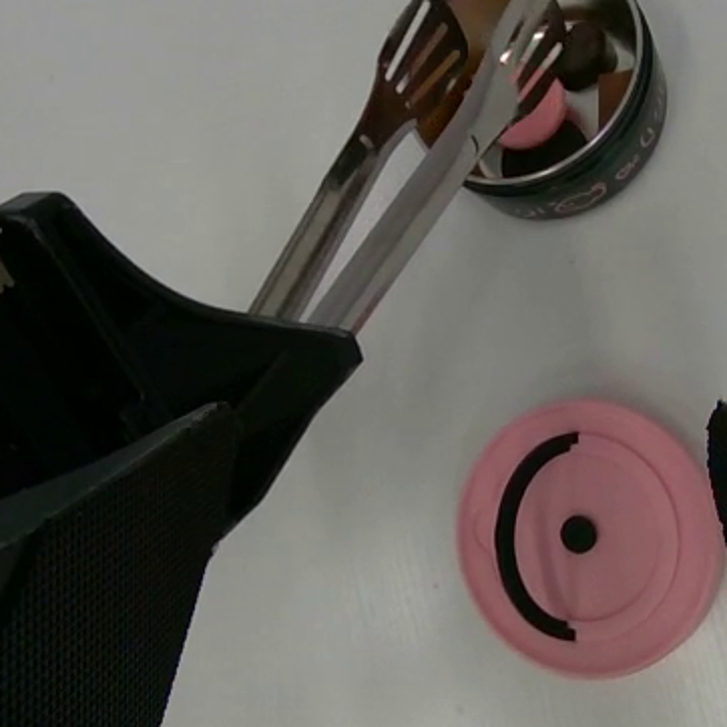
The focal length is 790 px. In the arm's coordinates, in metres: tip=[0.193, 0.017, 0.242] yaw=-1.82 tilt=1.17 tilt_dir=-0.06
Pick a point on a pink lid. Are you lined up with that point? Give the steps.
Pink lid: pixel (589, 529)
Going straight down, the gripper lands at: (676, 467)
Error right in the picture: about -0.040 m
Error up in the picture: about -0.026 m
Picture right, in the arm's axes = (cos(yaw), sin(yaw)) = (cos(-1.82), sin(-1.82)) = (-0.247, -0.969)
Picture up, in the arm's axes = (-sin(yaw), cos(yaw)) = (0.969, -0.247)
Move = error right * picture right + error up * picture up = -0.040 * (-0.247, -0.969) + (-0.026) * (0.969, -0.247) = (-0.015, 0.045) m
Target = tip + move = (0.193, 0.017) + (-0.015, 0.045) = (0.178, 0.062) m
Length of the move = sqrt((-0.015)^2 + 0.045^2) = 0.047 m
Lined up (within 0.02 m)? 0.047 >= 0.02, so no
